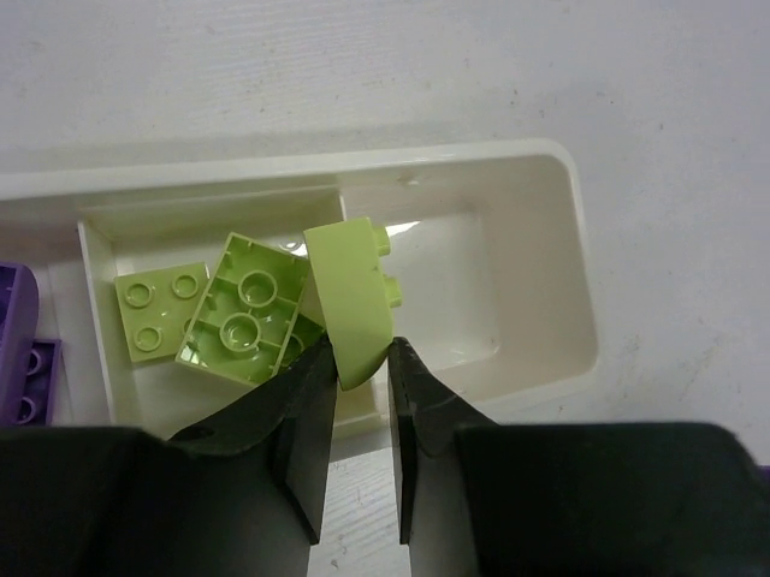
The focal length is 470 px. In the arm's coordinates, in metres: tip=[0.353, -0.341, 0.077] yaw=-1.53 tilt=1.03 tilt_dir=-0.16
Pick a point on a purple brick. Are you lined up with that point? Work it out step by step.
Purple brick: pixel (19, 303)
Going straight down, the gripper lands at: (369, 346)
Offset right in the image: about -0.105 m
Offset up in the image: about 0.013 m
Image right, in the arm's axes = (cos(yaw), sin(yaw)) = (cos(-1.53), sin(-1.53)) = (0.041, -0.999)
Image up, in the arm's axes = (-sin(yaw), cos(yaw)) = (0.999, 0.041)
Move = offset right * image right + offset up * image up = -0.105 * (0.041, -0.999) + 0.013 * (0.999, 0.041) = (0.009, 0.105) m
Goal = tip + move = (0.353, -0.341) + (0.009, 0.105) = (0.362, -0.236) m
Length of the move = sqrt(0.009^2 + 0.105^2) = 0.105 m
Lined up (within 0.02 m)? 0.105 >= 0.02, so no
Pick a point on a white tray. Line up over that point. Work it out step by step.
White tray: pixel (483, 219)
Going straight down, the gripper lands at: (369, 346)
Offset right in the image: about 0.073 m
Offset up in the image: about 0.061 m
Image right, in the arm's axes = (cos(yaw), sin(yaw)) = (cos(-1.53), sin(-1.53)) = (0.041, -0.999)
Image up, in the arm's axes = (-sin(yaw), cos(yaw)) = (0.999, 0.041)
Move = offset right * image right + offset up * image up = 0.073 * (0.041, -0.999) + 0.061 * (0.999, 0.041) = (0.064, -0.070) m
Goal = tip + move = (0.353, -0.341) + (0.064, -0.070) = (0.417, -0.411) m
Length of the move = sqrt(0.064^2 + (-0.070)^2) = 0.095 m
Lined up before the move (within 0.02 m)? 0.095 >= 0.02, so no
